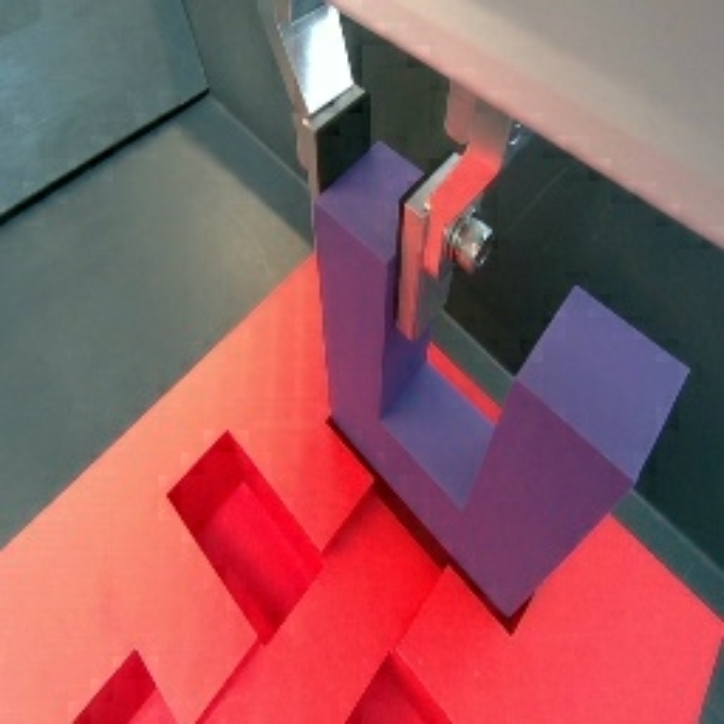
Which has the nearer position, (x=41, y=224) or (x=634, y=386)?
(x=634, y=386)

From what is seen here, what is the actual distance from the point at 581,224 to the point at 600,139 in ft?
0.634

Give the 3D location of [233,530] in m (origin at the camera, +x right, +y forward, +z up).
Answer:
(-0.063, 0.230, -0.066)

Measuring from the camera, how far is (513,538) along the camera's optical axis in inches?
5.68

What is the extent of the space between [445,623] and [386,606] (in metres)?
0.025

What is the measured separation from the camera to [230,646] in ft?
0.547

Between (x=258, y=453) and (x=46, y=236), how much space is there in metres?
0.241

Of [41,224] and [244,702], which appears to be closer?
[244,702]

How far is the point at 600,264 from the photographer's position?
0.234 metres

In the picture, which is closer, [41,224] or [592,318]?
[592,318]

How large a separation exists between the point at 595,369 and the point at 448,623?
0.338 feet

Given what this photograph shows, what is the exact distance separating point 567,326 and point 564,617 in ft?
0.358

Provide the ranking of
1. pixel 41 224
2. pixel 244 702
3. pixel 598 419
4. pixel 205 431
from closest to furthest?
pixel 598 419, pixel 244 702, pixel 205 431, pixel 41 224

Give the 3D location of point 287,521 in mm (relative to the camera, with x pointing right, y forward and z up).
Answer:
(-31, 206, -56)

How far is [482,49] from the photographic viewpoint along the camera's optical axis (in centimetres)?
7.2

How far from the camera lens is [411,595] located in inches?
7.32

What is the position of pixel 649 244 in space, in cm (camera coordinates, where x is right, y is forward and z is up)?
(14.6, 21.6, 4.3)

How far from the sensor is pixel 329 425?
0.208m

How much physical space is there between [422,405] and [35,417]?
232 millimetres

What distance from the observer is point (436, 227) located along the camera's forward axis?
11.2 cm

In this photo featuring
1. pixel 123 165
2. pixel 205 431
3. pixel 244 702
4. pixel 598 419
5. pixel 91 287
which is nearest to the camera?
pixel 598 419

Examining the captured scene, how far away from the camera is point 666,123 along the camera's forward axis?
5.8 cm

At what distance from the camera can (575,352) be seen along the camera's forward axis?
0.363 ft
